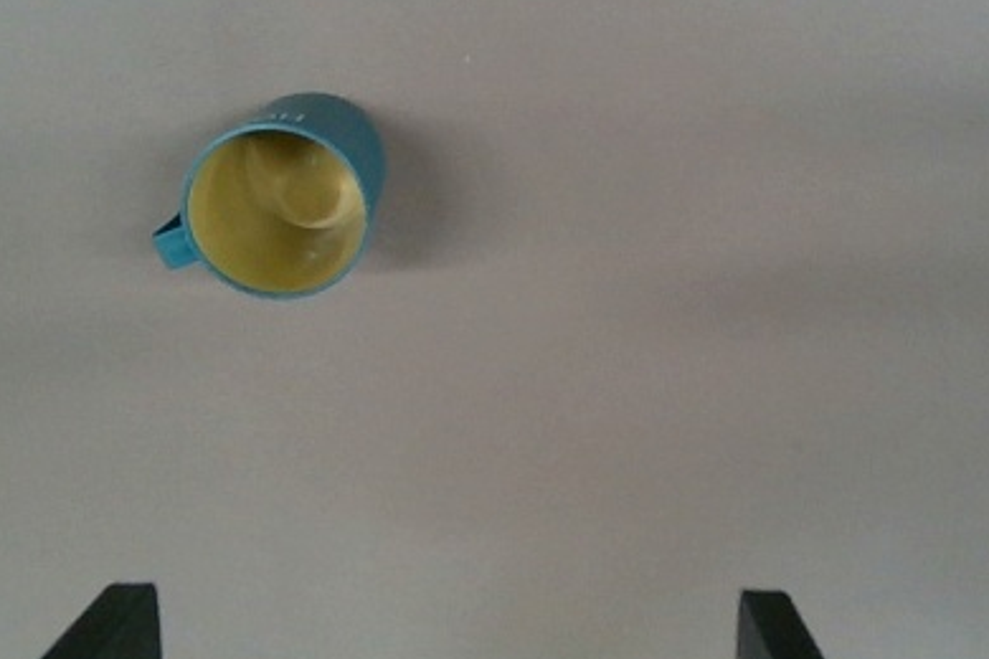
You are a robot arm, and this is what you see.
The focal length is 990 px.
Are my jaws positioned on the left of the handle at pixel (176, 252)?
Options: No | Yes
No
left or right: gripper position relative to the cup at pixel (277, 201) in the image?
Options: right | left
right
Does pushing the gripper 20 centimetres ahead make its fingertips undershoot the cup at pixel (277, 201)?
Options: No | Yes
Yes
